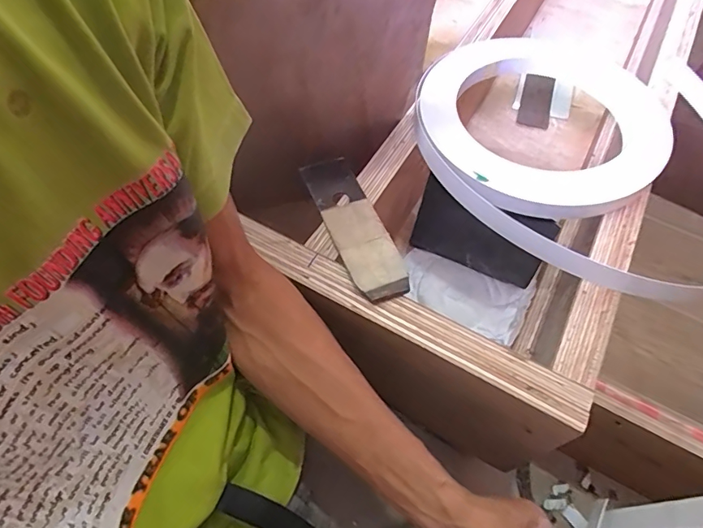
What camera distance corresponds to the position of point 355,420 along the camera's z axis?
363 mm

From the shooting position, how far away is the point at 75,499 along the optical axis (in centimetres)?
27.3

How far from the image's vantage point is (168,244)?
0.829ft

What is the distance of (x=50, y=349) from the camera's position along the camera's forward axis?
0.225 m

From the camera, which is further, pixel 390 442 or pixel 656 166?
pixel 656 166

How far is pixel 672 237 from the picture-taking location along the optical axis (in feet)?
3.280

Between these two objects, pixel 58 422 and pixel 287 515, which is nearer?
pixel 58 422

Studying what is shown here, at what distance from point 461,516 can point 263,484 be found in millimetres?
163

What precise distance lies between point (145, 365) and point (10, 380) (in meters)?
0.084

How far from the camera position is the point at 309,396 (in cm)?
35.8

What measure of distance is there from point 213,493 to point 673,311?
0.897 meters

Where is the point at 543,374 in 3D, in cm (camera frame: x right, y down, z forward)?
(15.4, 8.9, 36.9)

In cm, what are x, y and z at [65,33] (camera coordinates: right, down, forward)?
(-11.0, -8.9, 17.8)

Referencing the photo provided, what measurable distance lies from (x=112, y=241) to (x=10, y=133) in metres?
0.069

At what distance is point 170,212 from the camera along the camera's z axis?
9.49 inches

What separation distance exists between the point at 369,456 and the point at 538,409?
0.445ft

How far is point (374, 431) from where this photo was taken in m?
0.362

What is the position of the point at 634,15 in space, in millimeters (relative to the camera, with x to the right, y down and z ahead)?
(589, -516, 958)

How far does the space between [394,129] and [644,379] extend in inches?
25.42

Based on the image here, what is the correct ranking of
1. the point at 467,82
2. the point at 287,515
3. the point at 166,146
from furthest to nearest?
the point at 467,82
the point at 287,515
the point at 166,146

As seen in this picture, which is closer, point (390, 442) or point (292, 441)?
point (390, 442)

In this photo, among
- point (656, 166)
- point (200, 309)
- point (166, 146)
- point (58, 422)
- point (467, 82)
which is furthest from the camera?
point (467, 82)

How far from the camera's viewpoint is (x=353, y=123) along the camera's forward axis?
51.0cm
